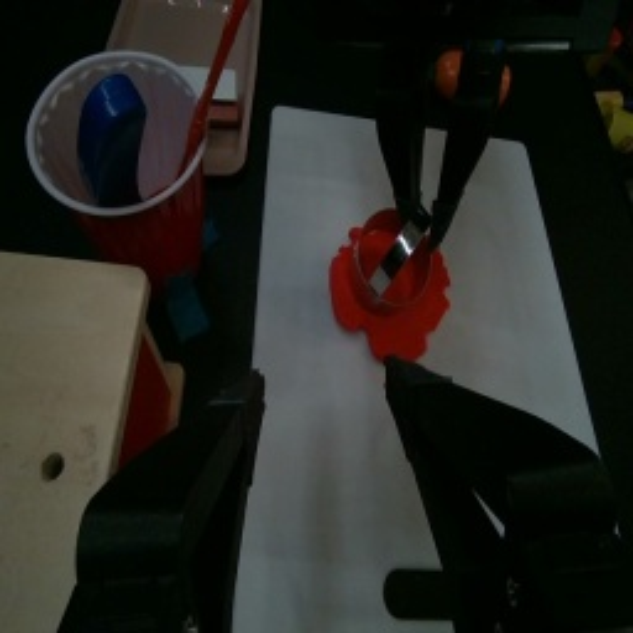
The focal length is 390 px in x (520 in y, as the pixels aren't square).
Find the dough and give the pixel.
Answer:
(396,297)

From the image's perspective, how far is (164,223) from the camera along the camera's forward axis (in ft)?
0.83

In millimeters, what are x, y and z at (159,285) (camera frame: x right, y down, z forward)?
(-125, -20, 306)

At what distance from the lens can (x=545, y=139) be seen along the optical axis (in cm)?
45.5

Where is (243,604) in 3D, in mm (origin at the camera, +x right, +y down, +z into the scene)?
(-51, 146, 262)

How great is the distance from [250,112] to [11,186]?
23.4cm

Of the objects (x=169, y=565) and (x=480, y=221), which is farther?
(x=480, y=221)

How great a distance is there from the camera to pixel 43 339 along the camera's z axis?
0.19 meters

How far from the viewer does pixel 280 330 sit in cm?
33.4

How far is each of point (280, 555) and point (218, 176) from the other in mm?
266

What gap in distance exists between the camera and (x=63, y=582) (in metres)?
0.16

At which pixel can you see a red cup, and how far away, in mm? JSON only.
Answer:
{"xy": [119, 149], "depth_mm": 191}

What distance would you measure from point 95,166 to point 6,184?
0.25 meters

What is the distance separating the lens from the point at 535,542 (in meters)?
0.07

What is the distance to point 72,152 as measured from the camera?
267 mm

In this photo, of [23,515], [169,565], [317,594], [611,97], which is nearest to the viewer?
[169,565]

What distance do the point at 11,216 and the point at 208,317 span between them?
197 mm

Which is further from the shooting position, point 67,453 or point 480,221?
point 480,221

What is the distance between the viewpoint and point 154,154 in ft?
1.02
